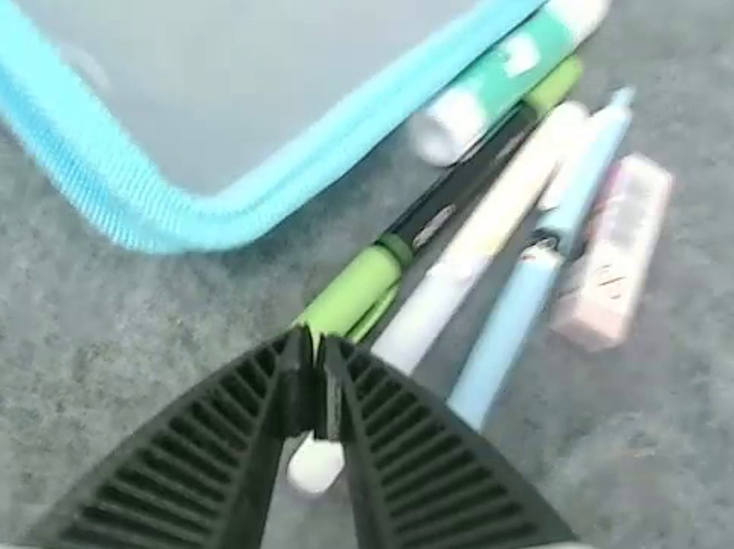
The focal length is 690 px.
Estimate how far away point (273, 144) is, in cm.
18.9
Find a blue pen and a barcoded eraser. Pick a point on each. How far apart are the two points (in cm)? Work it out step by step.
Blue pen: pixel (571, 194), depth: about 21.1 cm
Barcoded eraser: pixel (594, 307), depth: about 19.1 cm
Gap in the image plane: about 3.3 cm
Depth gap = 21.1 - 19.1 = 2.0 cm
Distance = sqrt(gap in the image plane^2 + depth gap^2) = sqrt(3.3^2 + 2.0^2) = 3.9 cm
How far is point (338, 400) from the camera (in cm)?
11.8
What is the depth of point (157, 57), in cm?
18.6
